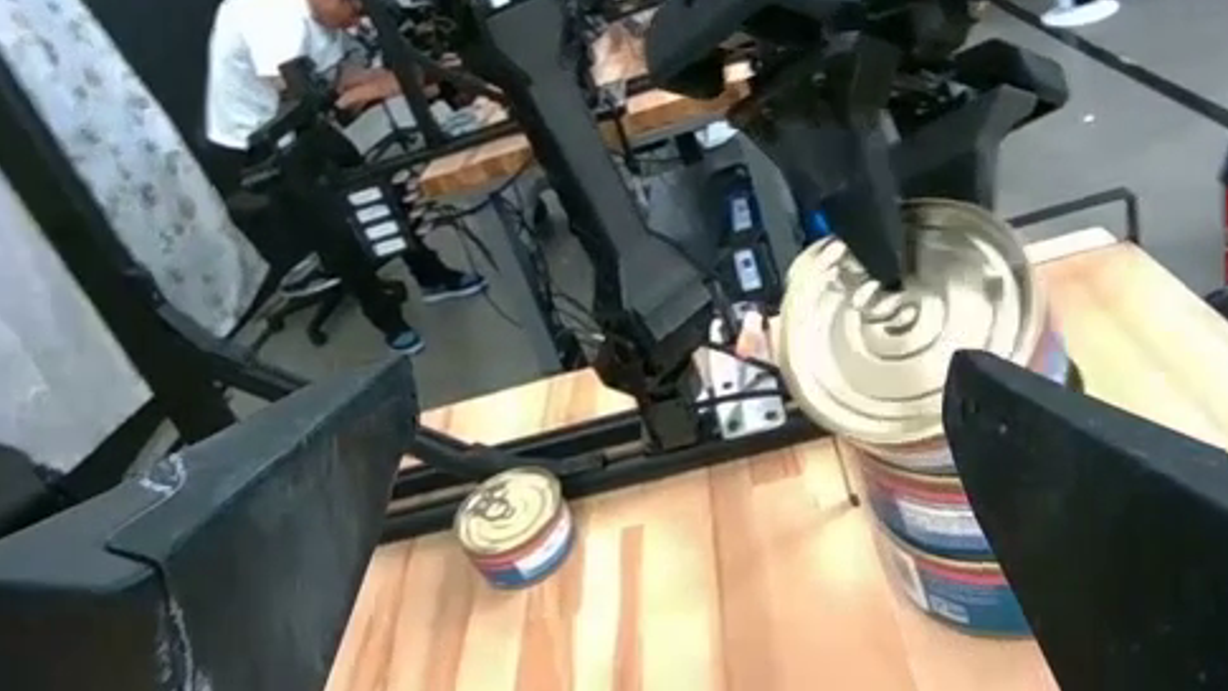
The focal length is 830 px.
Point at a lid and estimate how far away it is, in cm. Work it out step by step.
Position in the image: (867, 340)
Opposite edges: (785, 378), (1031, 272)
Size in pixels = √((1031 - 785)² + (378 - 272)²) = 268 px
Actual size ≈ 9.1 cm
Depth = focal length × actual size / size in pixels = 830 × 9.1 / 268 = 28.2 cm
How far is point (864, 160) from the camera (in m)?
0.272
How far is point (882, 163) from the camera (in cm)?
27.3
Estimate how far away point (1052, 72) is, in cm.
34.1
